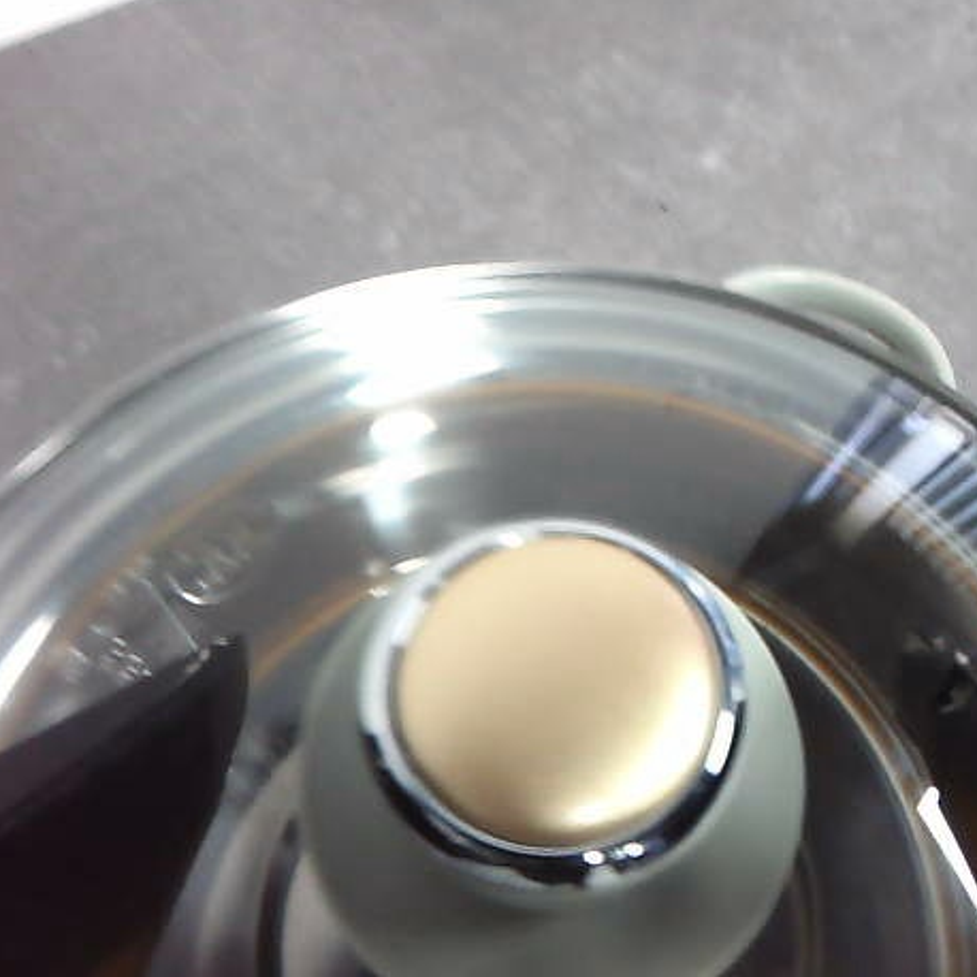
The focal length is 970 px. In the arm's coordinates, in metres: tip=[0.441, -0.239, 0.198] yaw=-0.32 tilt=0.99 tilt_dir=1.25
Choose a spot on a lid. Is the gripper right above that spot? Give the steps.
Lid: at (265, 485)
Spot straight below the gripper: (576, 662)
Gap right in the picture ≈ -0.066 m
Gap up in the picture ≈ 0.062 m
Picture right, in the arm's axes = (cos(yaw), sin(yaw)) = (cos(-0.32), sin(-0.32)) = (0.949, -0.315)
Picture up, in the arm's axes = (-sin(yaw), cos(yaw)) = (0.315, 0.949)
Move = gap right × picture right + gap up × picture up = -0.066 × (0.949, -0.315) + 0.062 × (0.315, 0.949) = (-0.043, 0.080) m
New position = tip + move = (0.441, -0.239) + (-0.043, 0.080) = (0.398, -0.159) m
Distance to move = √((-0.043)² + 0.080²) = 0.091 m
Lined up (within 0.02 m)? 0.091 ≥ 0.02, so no
